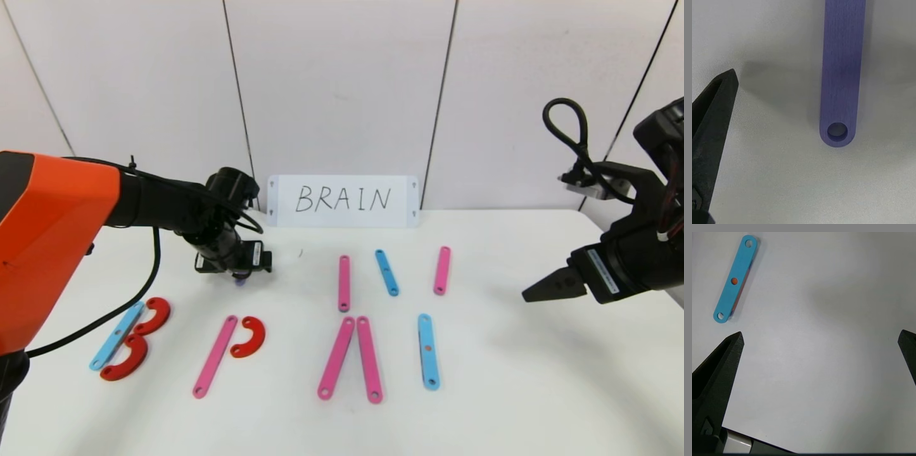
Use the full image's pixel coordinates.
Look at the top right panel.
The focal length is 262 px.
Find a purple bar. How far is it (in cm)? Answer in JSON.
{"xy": [842, 52], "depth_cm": 12.0}
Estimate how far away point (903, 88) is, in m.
0.13
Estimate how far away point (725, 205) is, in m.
0.15
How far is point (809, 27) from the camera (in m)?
0.13
